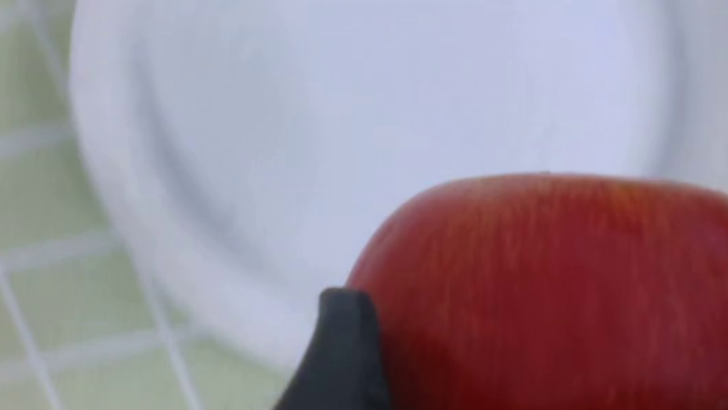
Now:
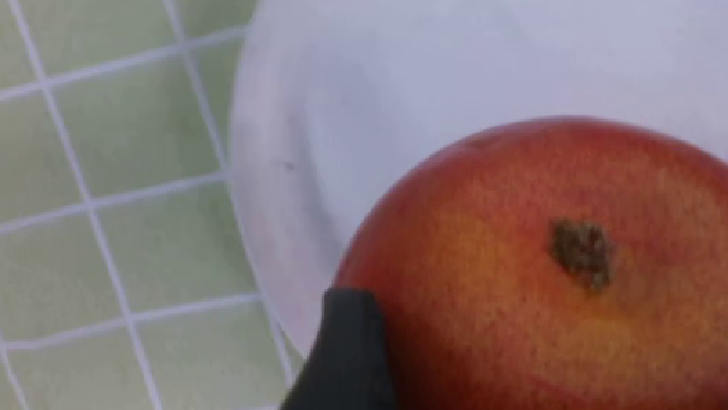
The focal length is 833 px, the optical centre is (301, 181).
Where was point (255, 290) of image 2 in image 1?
[116, 240]
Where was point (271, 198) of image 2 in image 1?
[122, 151]
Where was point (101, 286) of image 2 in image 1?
out of view
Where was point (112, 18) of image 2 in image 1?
out of view
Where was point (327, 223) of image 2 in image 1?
[177, 173]
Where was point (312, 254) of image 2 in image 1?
[164, 202]
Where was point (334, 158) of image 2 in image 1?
[180, 111]
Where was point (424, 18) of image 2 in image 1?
out of view
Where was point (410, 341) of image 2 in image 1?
on the gripper
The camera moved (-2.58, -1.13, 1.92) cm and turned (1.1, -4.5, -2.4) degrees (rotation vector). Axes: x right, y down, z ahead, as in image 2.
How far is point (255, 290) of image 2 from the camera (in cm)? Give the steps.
Match in image 1: (116, 240)
Lens distortion: small
Without the rotation = (116, 240) rotated by (-1.1, 4.5, 2.4) degrees = (181, 249)
Parallax in x = 181 - 255 = -74 px
Pixels from centre = 181 - 301 = -120 px
Depth = (focal length * move right - pixels from centre * move ahead) / parallax = (833 * (-2.58) - (-120) * 1.92) / (-74) = (-2149.14 - (-230.4)) / (-74) = -1918.74 / (-74) = 25.9 cm
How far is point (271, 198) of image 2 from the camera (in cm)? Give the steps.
Match in image 1: (122, 151)
Lens distortion: small
Without the rotation = (122, 151) rotated by (-1.1, 4.5, 2.4) degrees = (191, 161)
Parallax in x = 191 - 271 = -80 px
Pixels from centre = 191 - 301 = -110 px
Depth = (focal length * move right - pixels from centre * move ahead) / parallax = (833 * (-2.58) - (-110) * 1.92) / (-80) = (-2149.14 - (-211.2)) / (-80) = -1937.94 / (-80) = 24.2 cm
